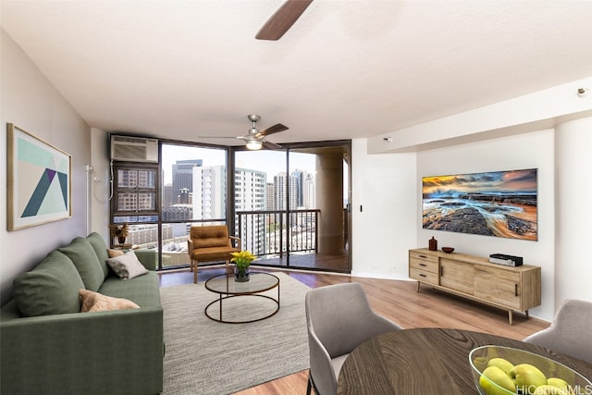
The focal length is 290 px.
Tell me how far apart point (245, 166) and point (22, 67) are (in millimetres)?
3891

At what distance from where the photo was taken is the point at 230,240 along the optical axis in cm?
543

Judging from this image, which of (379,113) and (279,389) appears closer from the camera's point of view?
(279,389)

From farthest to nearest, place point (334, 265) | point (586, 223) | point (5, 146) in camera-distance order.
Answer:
point (334, 265)
point (586, 223)
point (5, 146)

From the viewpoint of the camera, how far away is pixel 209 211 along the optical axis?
5707 mm

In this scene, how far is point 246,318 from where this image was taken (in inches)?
126

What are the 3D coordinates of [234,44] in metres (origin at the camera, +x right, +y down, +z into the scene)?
(-0.43, -1.06, 1.98)

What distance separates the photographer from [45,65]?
7.55 ft

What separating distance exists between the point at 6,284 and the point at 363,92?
10.5ft

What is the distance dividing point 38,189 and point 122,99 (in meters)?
1.29

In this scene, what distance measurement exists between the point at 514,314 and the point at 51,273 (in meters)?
4.51

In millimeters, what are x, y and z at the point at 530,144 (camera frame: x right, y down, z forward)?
(2729, -614, 3324)

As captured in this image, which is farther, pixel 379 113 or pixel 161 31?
pixel 379 113

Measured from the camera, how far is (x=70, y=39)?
193 centimetres

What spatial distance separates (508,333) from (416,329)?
85.2 inches

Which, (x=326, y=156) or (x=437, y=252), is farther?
(x=326, y=156)

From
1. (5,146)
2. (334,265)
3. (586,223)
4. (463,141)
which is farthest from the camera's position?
(334,265)

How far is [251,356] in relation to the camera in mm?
2432

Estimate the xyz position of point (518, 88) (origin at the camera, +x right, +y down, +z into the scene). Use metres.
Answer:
(2.10, -1.03, 2.70)

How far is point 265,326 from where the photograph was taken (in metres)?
3.01

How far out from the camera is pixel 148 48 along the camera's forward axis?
2.03 metres

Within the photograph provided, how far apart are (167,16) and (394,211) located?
13.8 ft

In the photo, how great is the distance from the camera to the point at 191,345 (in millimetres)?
2607
